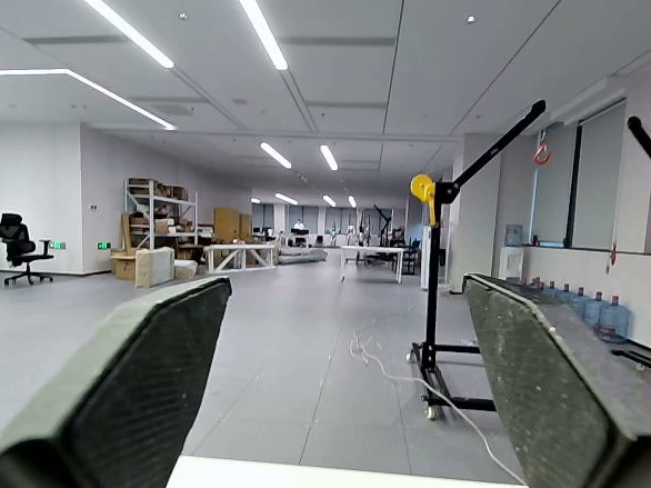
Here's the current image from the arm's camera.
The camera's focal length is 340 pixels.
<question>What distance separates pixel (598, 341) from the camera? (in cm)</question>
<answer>Approximately 5.7 centimetres</answer>
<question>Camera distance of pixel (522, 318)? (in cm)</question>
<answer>Approximately 6.8 centimetres</answer>
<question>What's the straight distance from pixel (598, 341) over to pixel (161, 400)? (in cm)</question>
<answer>Approximately 8.3 centimetres</answer>
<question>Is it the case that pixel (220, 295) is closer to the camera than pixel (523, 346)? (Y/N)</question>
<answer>N</answer>
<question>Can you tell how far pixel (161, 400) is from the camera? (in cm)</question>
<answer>Approximately 6.6 centimetres</answer>
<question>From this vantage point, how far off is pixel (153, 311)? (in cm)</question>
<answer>Approximately 6.7 centimetres</answer>
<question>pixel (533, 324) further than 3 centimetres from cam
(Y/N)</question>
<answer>Y</answer>
